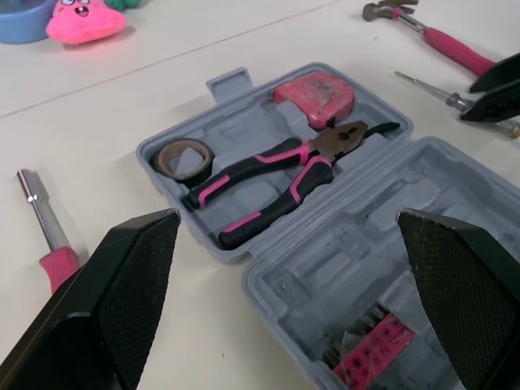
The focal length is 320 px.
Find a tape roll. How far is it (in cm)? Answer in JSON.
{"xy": [193, 178], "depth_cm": 23.3}
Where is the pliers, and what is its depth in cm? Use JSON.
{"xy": [317, 153], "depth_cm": 24.9}
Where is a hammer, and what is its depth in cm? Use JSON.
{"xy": [441, 42], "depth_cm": 35.7}
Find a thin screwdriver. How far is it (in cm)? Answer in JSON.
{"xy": [437, 93], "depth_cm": 31.8}
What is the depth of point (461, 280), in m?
0.071
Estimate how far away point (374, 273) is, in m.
0.196
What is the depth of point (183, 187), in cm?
23.0
